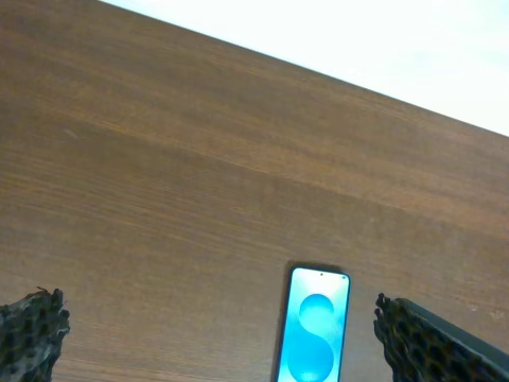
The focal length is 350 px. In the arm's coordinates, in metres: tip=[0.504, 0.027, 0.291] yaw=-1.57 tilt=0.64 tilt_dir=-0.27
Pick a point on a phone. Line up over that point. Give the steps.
Phone: pixel (318, 291)
Where the gripper would land: (175, 261)
Offset right in the image ≈ 0.169 m
Offset up in the image ≈ -0.035 m
Image right, in the arm's axes = (cos(yaw), sin(yaw)) = (cos(-1.57), sin(-1.57)) = (0.001, -1.000)
Image up, in the arm's axes = (-sin(yaw), cos(yaw)) = (1.000, 0.001)
Move = offset right * image right + offset up * image up = 0.169 * (0.001, -1.000) + (-0.035) * (1.000, 0.001) = (-0.035, -0.169) m
Goal = tip + move = (0.504, 0.027) + (-0.035, -0.169) = (0.469, -0.142) m
Distance to move = sqrt((-0.035)^2 + (-0.169)^2) = 0.173 m
Lined up before the move (within 0.02 m)? 0.173 >= 0.02, so no
